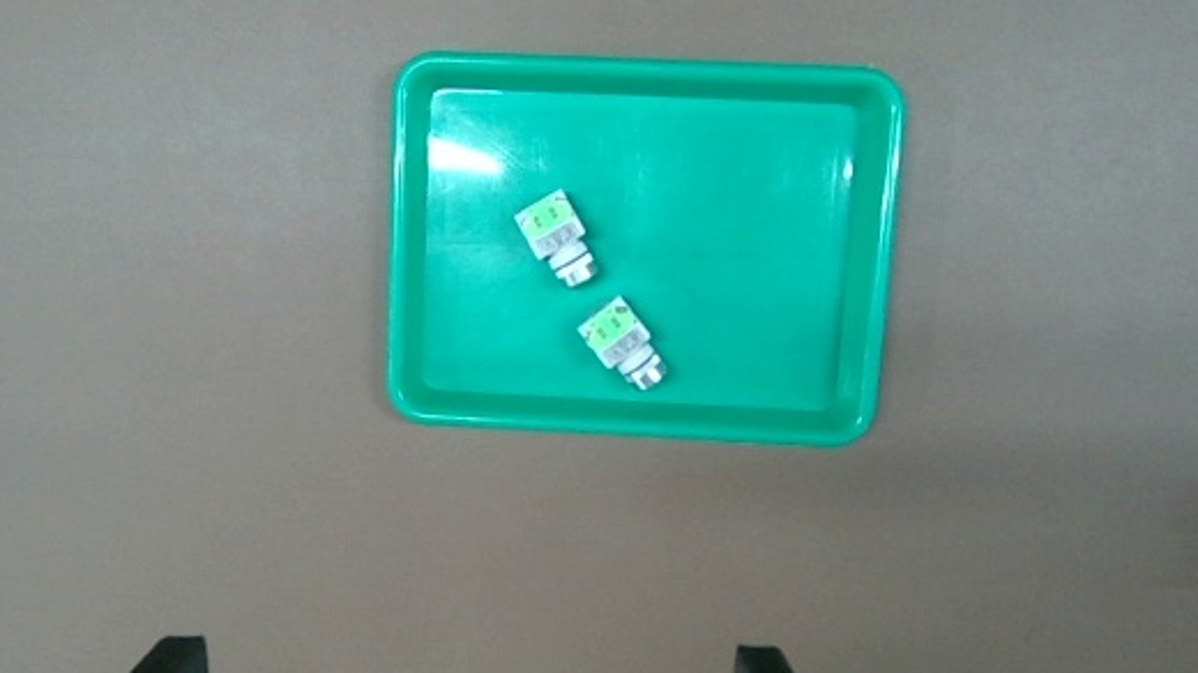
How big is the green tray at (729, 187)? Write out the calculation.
True size: about 33.6 cm
Opposite edges: (391, 239), (888, 258)
Apparent size = sqrt((888 - 391)^2 + (258 - 239)^2) = 497 px
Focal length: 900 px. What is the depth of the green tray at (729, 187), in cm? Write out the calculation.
Depth = focal length * true size / apparent size = 900 * 33.6 / 497 = 60.8 cm
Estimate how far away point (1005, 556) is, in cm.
64.6
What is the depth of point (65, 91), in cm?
63.0
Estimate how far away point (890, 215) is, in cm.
59.3
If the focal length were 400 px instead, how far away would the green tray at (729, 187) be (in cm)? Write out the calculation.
Depth = focal length * true size / apparent size = 400 * 33.6 / 497 = 27.0 cm
